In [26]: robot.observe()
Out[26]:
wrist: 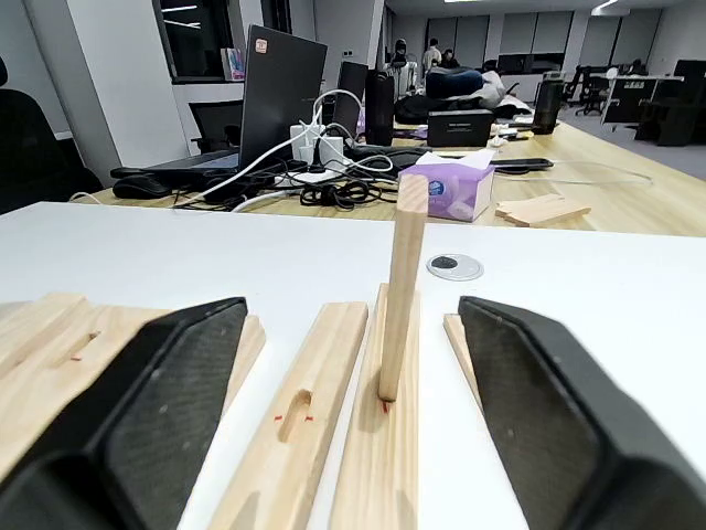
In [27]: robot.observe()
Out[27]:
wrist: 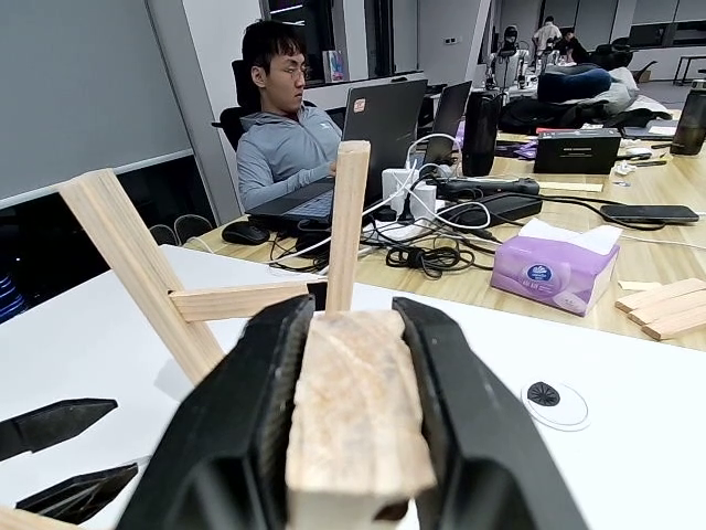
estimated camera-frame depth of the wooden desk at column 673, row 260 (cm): 44.9
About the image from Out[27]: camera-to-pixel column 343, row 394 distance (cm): 6.8
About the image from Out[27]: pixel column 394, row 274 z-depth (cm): 49.0
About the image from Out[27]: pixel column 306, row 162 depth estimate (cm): 100.8
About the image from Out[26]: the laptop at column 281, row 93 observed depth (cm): 68.6
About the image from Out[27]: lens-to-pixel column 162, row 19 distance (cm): 137.8
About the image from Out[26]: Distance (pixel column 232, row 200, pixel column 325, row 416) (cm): 48.9
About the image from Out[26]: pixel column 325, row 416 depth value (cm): 18.3
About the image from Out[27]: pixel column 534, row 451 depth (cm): 5.4
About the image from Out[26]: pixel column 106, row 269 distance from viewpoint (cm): 37.7
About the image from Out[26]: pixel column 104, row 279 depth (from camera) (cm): 35.8
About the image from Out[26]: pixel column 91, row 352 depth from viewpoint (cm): 22.2
